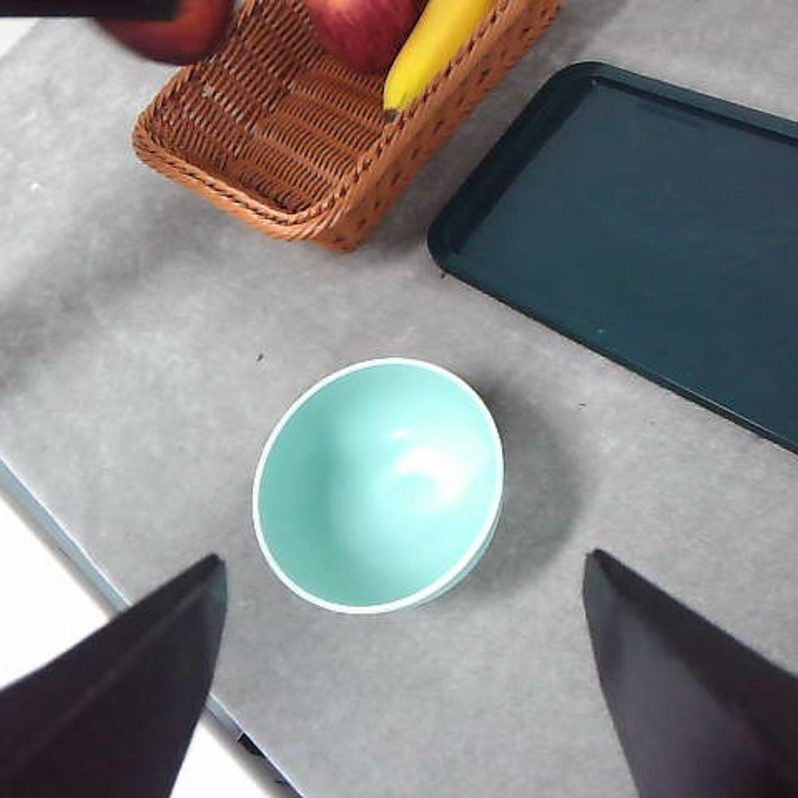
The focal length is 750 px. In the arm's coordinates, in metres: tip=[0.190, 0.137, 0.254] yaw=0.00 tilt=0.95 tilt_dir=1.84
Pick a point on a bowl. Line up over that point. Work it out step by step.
Bowl: at (376, 486)
Spot straight below the gripper: (598, 737)
Error right in the image ≈ -0.096 m
Error up in the image ≈ 0.119 m
Image right, in the arm's axes = (cos(yaw), sin(yaw)) = (cos(0.00), sin(0.00)) = (1.000, 0.000)
Image up, in the arm's axes = (-sin(yaw), cos(yaw)) = (0.000, 1.000)
Move = error right · image right + error up · image up = -0.096 · (1.000, 0.000) + 0.119 · (0.000, 1.000) = (-0.096, 0.119) m
Target = tip + move = (0.190, 0.137) + (-0.096, 0.119) = (0.094, 0.256) m
Length of the move = √((-0.096)² + 0.119²) = 0.153 m
Lined up before the move (within 0.02 m)? 0.153 ≥ 0.02, so no
